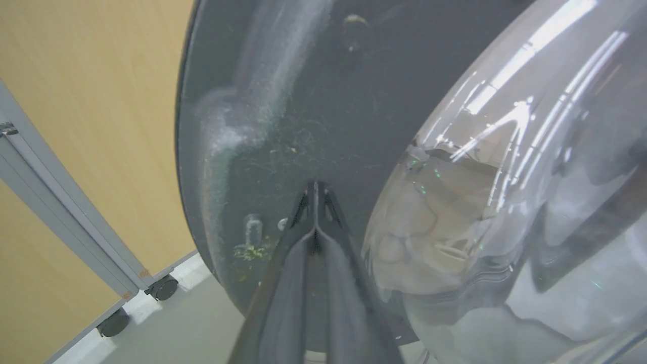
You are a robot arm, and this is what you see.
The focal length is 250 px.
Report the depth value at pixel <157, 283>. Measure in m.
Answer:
0.659m
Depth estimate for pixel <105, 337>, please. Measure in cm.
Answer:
59.5cm
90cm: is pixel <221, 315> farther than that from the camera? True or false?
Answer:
False
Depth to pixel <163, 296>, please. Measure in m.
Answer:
0.659m
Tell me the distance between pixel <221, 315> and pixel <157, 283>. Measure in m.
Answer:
0.206m
